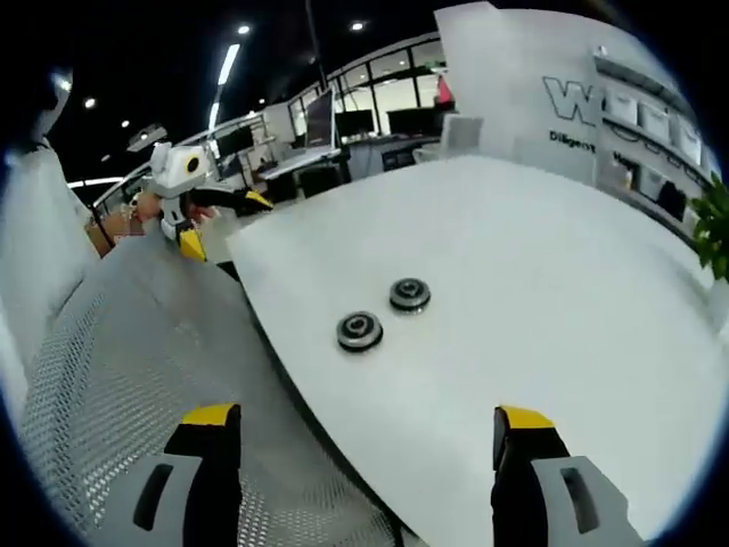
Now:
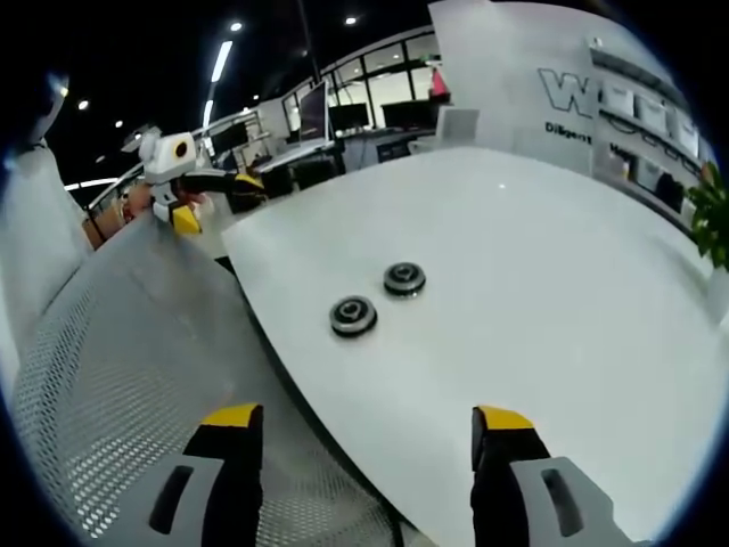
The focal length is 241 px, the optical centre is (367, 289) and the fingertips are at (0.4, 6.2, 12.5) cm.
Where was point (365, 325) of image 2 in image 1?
[371, 340]
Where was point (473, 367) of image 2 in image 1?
[477, 381]
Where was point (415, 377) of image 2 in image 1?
[420, 392]
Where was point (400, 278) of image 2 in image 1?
[406, 294]
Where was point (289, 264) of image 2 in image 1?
[295, 275]
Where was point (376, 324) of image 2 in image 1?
[382, 339]
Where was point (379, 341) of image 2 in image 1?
[386, 356]
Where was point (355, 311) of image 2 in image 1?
[362, 327]
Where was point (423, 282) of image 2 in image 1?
[428, 298]
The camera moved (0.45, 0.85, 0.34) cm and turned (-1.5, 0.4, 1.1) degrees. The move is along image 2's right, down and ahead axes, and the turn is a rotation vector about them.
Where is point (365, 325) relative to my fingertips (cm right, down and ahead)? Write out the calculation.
Same point in image 1: (371, 340)
Lens distortion: small
With the camera's turn undone = (371, 340) rotated by (1.5, -0.4, -1.1) degrees = (370, 333)
Shift in y = 333 − 325 = 8 px, too small to triangulate
Depth ≈ 20.9 cm
Right of the camera = (x − centre x) × depth / focal length = (365 − 367) × 20.9 / 241 = -0.2 cm
Down from the camera = (y − centre y) × depth / focal length = (325 − 289) × 20.9 / 241 = 3.1 cm
From the fingertips = (right, down, depth) − fingertips = (-0.2, 3.1, 20.9) − (0.4, 6.2, 12.5) = (-0.6, -3.1, 8.4) cm
Between the fingers? no
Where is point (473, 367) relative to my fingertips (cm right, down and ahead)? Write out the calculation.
Same point in image 1: (477, 381)
Lens distortion: too large to triangulate
Depth ≈ 17.4 cm
Right of the camera ≈ 8.5 cm
Down from the camera ≈ 6.3 cm
From the fingertips = (right, down, depth) − fingertips = (8.5, 6.3, 17.4) − (0.4, 6.2, 12.5) = (8.1, 0.1, 4.9) cm
Between the fingers? no
